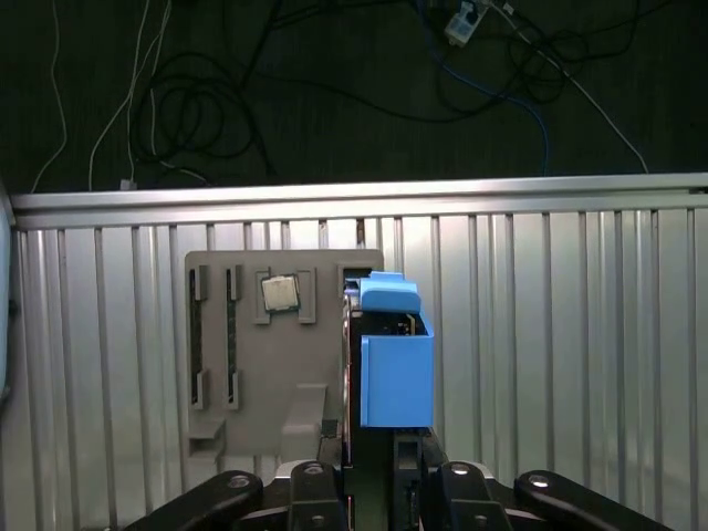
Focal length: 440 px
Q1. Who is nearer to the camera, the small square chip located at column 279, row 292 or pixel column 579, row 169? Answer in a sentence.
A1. Measured from the camera, the closer of the small square chip located at column 279, row 292 and pixel column 579, row 169 is the small square chip located at column 279, row 292.

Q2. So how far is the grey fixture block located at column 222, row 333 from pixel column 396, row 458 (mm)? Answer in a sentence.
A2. The grey fixture block located at column 222, row 333 and pixel column 396, row 458 sit about 371 mm from each other.

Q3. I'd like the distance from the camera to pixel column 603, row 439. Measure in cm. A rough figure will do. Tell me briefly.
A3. Pixel column 603, row 439 sits 48 cm from the camera.

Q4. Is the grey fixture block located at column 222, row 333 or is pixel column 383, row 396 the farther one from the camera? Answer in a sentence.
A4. Looking at the grey fixture block located at column 222, row 333 and pixel column 383, row 396, the one further back is the grey fixture block located at column 222, row 333.

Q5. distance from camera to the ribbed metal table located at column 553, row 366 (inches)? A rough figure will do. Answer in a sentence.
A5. The ribbed metal table located at column 553, row 366 sits 19 in from the camera.

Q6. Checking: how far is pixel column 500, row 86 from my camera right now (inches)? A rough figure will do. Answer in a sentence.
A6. Measured from the camera, pixel column 500, row 86 is 52 in away.

